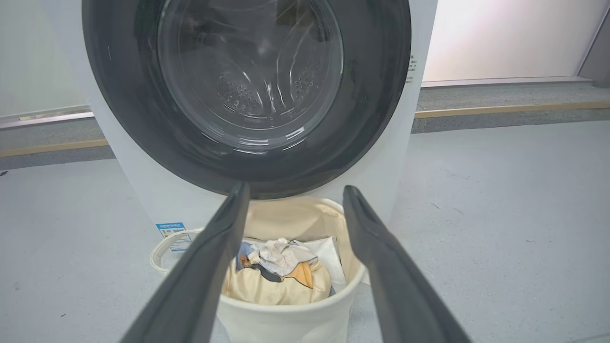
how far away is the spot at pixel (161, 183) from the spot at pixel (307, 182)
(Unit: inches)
12.5 inches.
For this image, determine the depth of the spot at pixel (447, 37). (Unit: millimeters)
1335 millimeters.
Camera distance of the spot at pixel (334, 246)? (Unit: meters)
0.539 meters.
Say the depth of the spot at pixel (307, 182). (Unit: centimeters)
47.6 centimeters.
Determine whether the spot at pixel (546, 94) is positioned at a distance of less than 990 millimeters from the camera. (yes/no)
No.
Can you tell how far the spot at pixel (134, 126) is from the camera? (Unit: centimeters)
39.2 centimeters.
